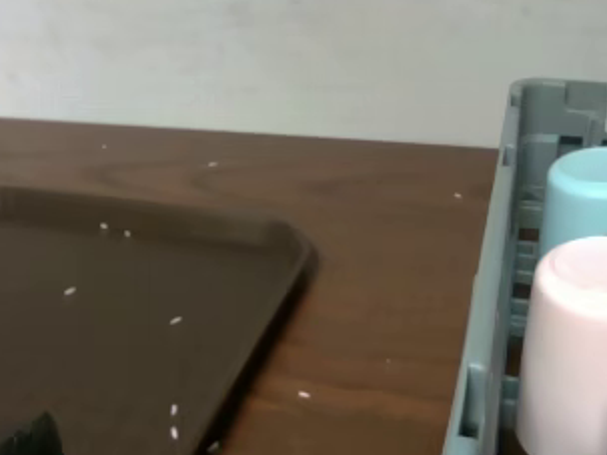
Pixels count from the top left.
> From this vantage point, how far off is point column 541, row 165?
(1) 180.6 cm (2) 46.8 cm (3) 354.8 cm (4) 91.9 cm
(2) 46.8 cm
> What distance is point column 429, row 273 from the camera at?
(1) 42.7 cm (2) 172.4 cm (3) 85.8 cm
(1) 42.7 cm
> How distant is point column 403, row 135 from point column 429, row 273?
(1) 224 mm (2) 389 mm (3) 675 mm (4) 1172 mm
(1) 224 mm
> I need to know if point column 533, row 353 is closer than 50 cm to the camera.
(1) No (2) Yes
(2) Yes
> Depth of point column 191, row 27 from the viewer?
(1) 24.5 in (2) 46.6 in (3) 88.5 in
(1) 24.5 in
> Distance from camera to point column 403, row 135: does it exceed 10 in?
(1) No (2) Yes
(2) Yes
